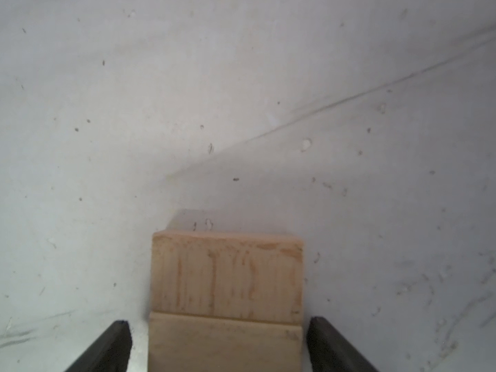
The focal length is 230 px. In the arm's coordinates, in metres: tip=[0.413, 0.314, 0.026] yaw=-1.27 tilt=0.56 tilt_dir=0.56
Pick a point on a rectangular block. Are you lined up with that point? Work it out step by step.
Rectangular block: at (231, 360)
Going straight down, the gripper lands at: (218, 333)
Gap right in the picture: about 0.006 m
Gap up in the picture: about -0.008 m
Picture right, in the arm's axes = (cos(yaw), sin(yaw)) = (cos(-1.27), sin(-1.27)) = (0.296, -0.955)
Picture up, in the arm's axes = (-sin(yaw), cos(yaw)) = (0.955, 0.296)
Move = gap right * picture right + gap up * picture up = 0.006 * (0.296, -0.955) + (-0.008) * (0.955, 0.296) = (-0.006, -0.008) m
New position = tip + move = (0.413, 0.314) + (-0.006, -0.008) = (0.407, 0.306) m
Distance to move = sqrt((-0.006)^2 + (-0.008)^2) = 0.010 m
Lined up (within 0.02 m)? 0.010 < 0.02, so yes
